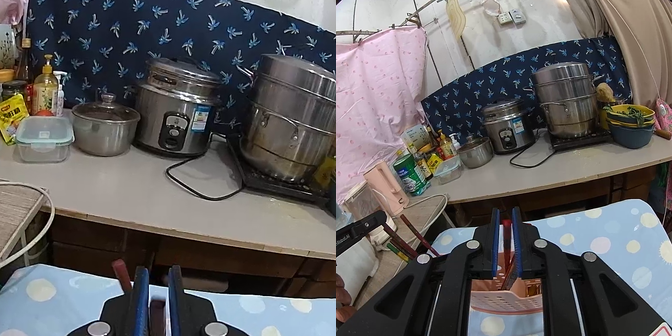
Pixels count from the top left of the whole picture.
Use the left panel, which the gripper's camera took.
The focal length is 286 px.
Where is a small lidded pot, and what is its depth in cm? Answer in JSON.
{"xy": [105, 126], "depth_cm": 69.8}
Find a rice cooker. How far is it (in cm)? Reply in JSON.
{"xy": [177, 112], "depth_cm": 72.8}
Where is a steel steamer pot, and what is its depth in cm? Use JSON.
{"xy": [293, 117], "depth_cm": 62.8}
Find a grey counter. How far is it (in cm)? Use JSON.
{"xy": [158, 196], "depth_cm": 63.0}
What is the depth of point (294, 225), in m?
0.64
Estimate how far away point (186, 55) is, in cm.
89.8
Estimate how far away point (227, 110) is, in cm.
100.8
